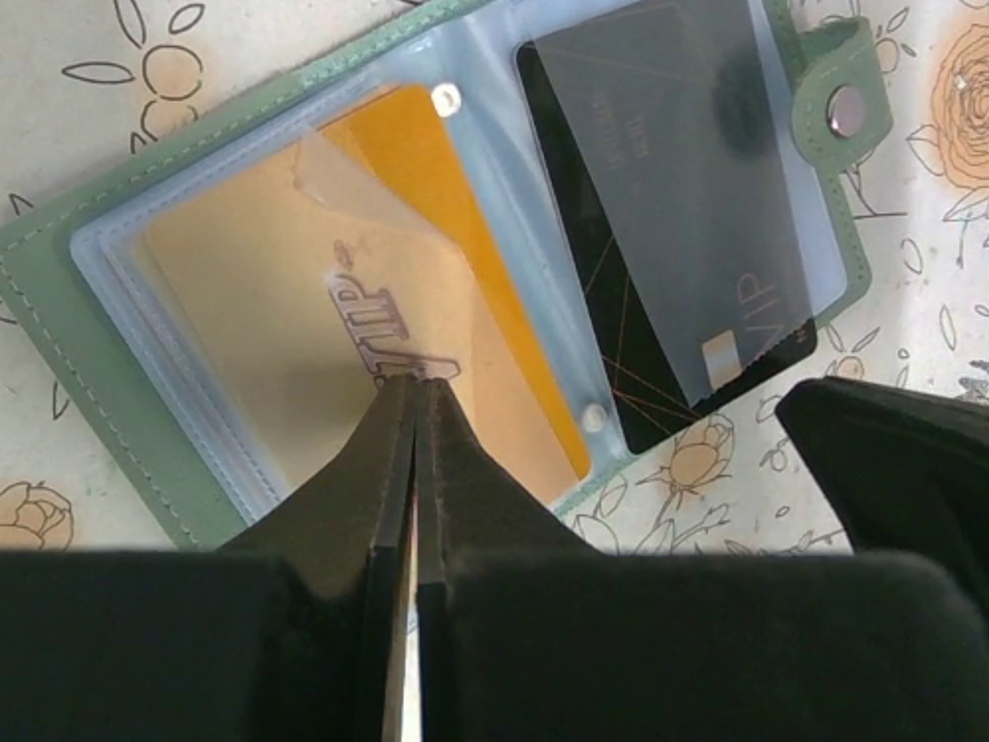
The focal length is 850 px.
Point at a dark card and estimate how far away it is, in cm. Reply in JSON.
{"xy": [645, 78], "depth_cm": 16.1}
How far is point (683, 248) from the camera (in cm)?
17.1
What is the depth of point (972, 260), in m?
0.218
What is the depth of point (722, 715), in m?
0.030
